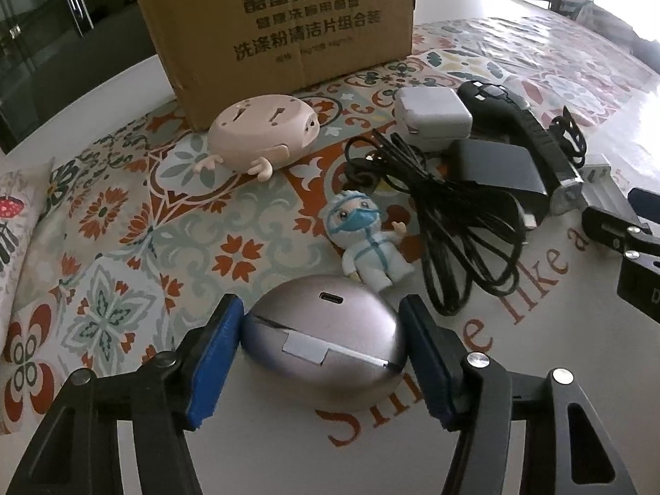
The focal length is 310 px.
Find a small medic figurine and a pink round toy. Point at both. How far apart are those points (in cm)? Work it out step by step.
Small medic figurine: at (368, 239), depth ≈ 13.0 cm
Pink round toy: at (264, 131), depth ≈ 16.2 cm
Difference across the image ≈ 7.7 cm
Depth difference = 16.2 - 13.0 = 3.2 cm
Total distance = √(difference across the image² + depth difference²) = √(7.7² + 3.2²) = 8.3 cm
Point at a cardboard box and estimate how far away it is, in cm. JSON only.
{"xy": [283, 16], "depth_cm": 19.4}
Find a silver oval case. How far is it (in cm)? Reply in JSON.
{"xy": [324, 342], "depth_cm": 9.2}
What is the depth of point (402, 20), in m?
0.240
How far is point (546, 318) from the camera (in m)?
0.111
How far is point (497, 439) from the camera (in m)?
0.044
